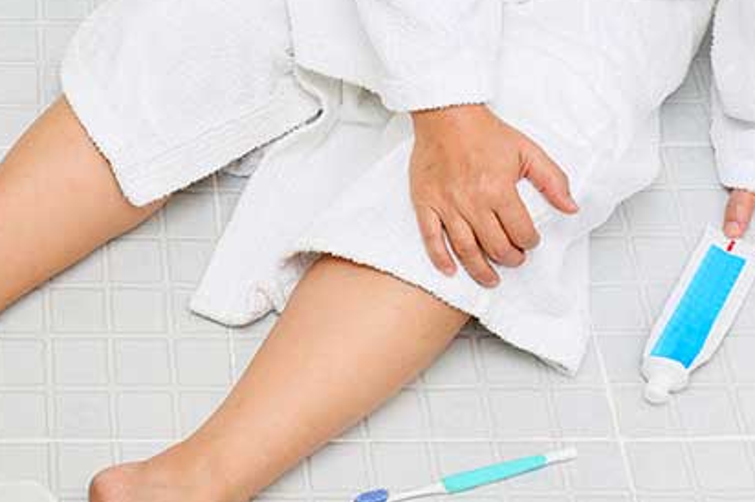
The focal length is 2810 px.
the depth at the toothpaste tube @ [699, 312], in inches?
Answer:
Depth: 92.4 inches.
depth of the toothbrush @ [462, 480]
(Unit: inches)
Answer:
It's 87.8 inches away.
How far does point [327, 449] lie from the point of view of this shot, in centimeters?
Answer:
That's 224.7 centimeters.
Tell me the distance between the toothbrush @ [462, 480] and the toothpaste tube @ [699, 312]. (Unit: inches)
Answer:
10.6 inches
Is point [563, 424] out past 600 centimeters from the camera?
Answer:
no
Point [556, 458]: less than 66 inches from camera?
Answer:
no
